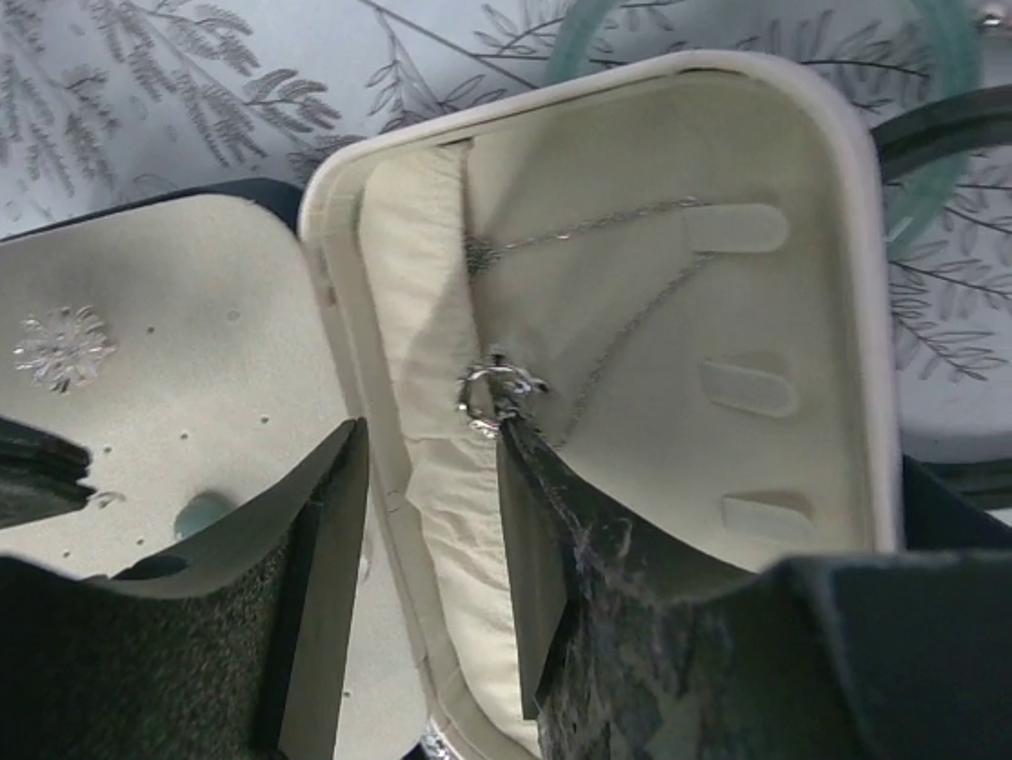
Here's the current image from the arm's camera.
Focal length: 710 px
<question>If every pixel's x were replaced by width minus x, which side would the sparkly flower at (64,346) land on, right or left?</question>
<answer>right</answer>
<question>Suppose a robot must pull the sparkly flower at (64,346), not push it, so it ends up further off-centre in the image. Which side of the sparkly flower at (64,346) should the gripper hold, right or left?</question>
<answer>left</answer>
